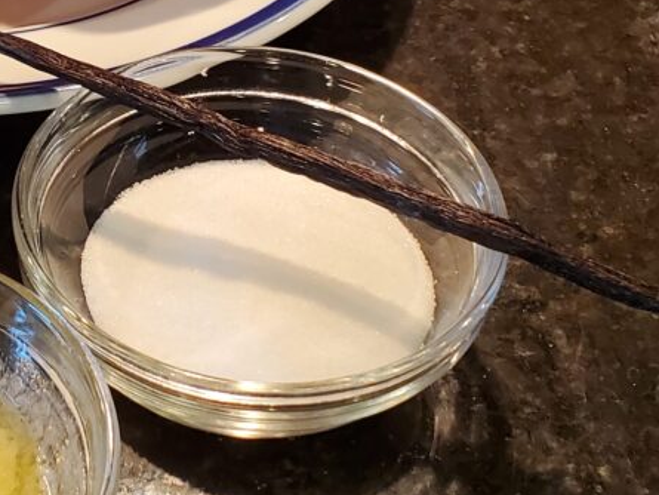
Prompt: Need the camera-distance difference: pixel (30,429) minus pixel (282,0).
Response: -81 mm

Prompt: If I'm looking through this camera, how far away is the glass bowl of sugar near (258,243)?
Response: 425 mm

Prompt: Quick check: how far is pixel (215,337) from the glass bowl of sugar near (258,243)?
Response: 27 mm

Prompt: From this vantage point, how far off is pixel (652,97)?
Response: 487 mm

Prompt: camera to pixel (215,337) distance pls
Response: 405 mm

